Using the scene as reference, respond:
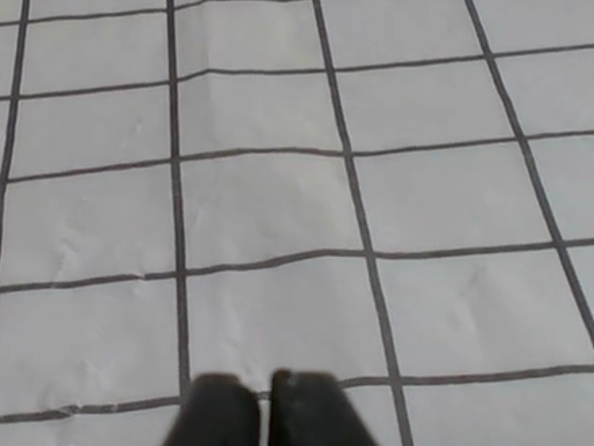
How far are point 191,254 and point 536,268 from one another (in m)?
0.085

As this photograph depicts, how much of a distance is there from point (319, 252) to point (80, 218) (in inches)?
2.51

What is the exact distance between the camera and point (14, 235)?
313 mm

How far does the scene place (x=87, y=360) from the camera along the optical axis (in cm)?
28.3

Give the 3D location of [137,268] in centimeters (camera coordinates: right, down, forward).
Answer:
(-4.0, 1.1, 30.4)

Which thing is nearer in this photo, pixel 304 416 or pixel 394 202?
pixel 304 416

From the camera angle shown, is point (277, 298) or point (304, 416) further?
point (277, 298)

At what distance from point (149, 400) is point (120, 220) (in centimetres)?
5.9

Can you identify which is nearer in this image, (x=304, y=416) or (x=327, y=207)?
(x=304, y=416)

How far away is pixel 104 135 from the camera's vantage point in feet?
1.119

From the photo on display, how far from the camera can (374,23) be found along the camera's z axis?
0.376 meters

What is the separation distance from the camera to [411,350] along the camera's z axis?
28.4 cm

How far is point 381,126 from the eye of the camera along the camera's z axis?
1.120ft

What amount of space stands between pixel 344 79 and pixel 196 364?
0.112 m

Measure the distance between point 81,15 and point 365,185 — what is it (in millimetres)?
120

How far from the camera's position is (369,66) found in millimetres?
361

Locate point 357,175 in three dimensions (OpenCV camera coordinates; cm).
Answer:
(1.6, -1.3, 32.7)

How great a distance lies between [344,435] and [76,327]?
0.647ft

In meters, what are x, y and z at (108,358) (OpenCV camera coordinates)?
(-0.044, 0.031, 0.283)

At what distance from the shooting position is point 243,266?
11.94 inches

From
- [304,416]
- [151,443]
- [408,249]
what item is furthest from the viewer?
[408,249]

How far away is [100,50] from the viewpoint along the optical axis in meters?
0.370

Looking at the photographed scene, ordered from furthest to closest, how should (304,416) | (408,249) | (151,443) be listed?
(408,249), (151,443), (304,416)
